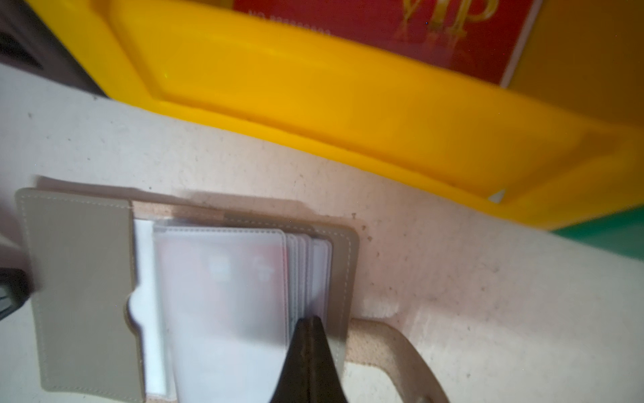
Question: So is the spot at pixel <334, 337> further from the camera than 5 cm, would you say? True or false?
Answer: true

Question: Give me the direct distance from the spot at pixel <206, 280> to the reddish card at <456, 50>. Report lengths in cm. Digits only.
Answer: 11.7

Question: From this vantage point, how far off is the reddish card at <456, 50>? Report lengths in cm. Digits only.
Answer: 6.7

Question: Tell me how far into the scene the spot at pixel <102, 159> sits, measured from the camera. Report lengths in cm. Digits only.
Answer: 10.2

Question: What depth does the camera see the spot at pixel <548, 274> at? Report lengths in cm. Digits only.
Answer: 8.8

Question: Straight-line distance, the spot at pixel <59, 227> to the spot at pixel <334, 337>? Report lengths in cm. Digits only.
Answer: 13.6

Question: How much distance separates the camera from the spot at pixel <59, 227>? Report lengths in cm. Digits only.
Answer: 10.5

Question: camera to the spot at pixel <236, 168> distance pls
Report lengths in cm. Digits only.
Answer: 9.5

